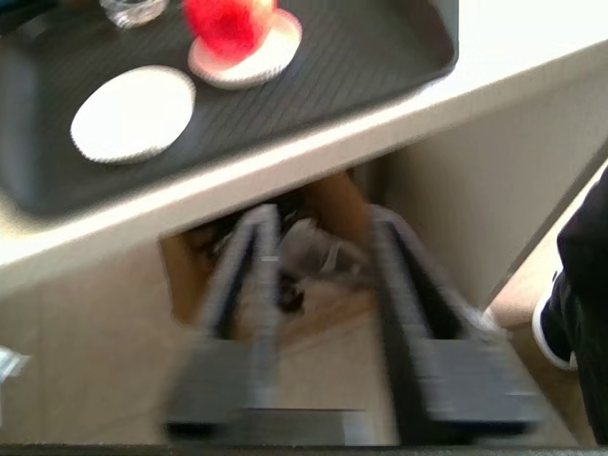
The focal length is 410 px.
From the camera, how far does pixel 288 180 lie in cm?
34.1

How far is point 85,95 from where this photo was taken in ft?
1.321

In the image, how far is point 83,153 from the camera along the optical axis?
0.357 meters

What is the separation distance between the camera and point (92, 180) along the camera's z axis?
340mm

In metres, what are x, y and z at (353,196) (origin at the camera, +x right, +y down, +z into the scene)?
(0.116, -0.077, 0.994)

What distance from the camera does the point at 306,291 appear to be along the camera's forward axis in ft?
3.412

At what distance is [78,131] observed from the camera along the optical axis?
1.195ft

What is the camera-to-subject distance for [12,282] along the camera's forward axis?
0.309 meters

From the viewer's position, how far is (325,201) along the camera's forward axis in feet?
3.302

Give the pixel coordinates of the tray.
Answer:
(37,164)
